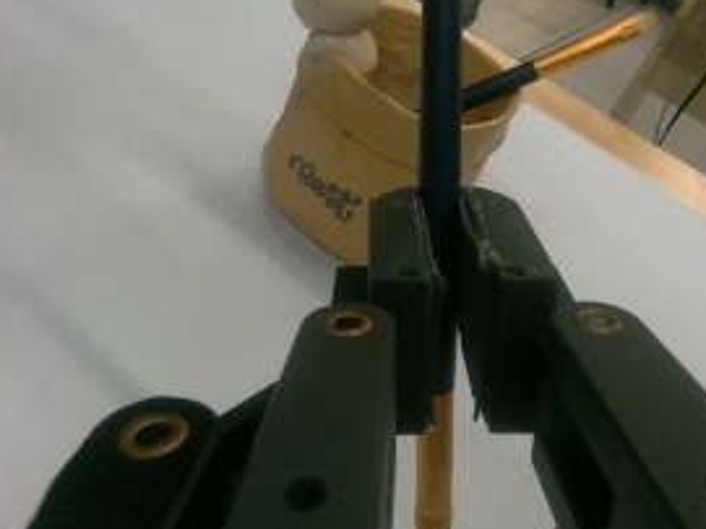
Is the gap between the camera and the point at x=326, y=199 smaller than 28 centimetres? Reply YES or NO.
YES
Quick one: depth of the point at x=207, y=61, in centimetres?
about 30.1 centimetres
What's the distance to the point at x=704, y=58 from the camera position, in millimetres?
about 1261 millimetres
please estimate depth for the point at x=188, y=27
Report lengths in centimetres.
about 31.8 centimetres
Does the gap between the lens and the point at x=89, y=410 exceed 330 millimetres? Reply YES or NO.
NO
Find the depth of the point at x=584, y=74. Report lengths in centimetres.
about 220.6 centimetres
